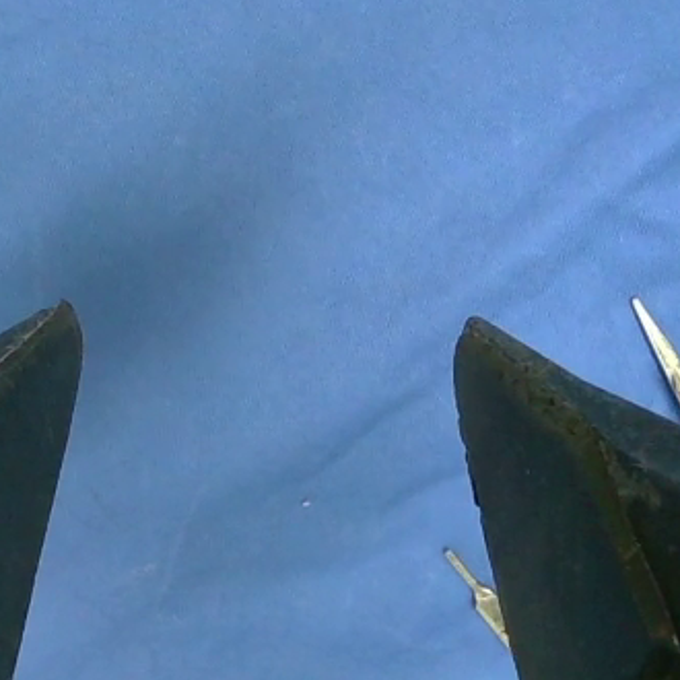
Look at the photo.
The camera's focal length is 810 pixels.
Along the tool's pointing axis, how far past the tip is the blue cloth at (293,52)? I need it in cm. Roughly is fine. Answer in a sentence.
The blue cloth is 10 cm ahead.
